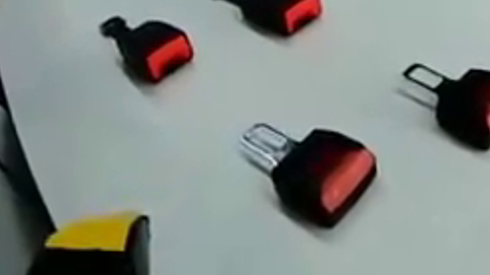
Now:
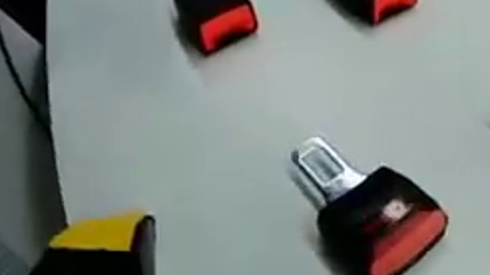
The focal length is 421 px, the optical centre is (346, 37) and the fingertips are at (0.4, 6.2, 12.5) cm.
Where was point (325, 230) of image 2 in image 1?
[278, 186]
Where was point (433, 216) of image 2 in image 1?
[363, 156]
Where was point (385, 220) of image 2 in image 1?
[323, 162]
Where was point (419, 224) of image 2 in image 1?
[353, 164]
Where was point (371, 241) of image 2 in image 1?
[318, 181]
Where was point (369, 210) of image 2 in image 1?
[309, 158]
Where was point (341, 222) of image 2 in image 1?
[290, 176]
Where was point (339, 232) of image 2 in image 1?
[290, 183]
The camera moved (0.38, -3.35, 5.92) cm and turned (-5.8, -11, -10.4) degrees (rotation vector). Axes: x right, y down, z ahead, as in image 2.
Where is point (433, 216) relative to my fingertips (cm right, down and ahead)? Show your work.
In image 1: (363, 156)
Lens distortion: too large to triangulate
Depth ≈ 17.6 cm
Right of the camera ≈ 3.9 cm
Down from the camera ≈ 8.1 cm
From the fingertips = (right, down, depth) - fingertips = (3.9, 8.1, 17.6) - (0.4, 6.2, 12.5) = (3.5, 1.9, 5.1) cm
Between the fingers? no
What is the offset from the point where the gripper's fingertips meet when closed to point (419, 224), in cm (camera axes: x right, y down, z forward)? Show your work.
In image 1: (353, 164)
Lens distortion: too large to triangulate
Depth ≈ 17.2 cm
Right of the camera ≈ 3.2 cm
Down from the camera ≈ 8.3 cm
From the fingertips = (right, down, depth) - fingertips = (3.2, 8.3, 17.2) - (0.4, 6.2, 12.5) = (2.8, 2.1, 4.7) cm
Between the fingers? no
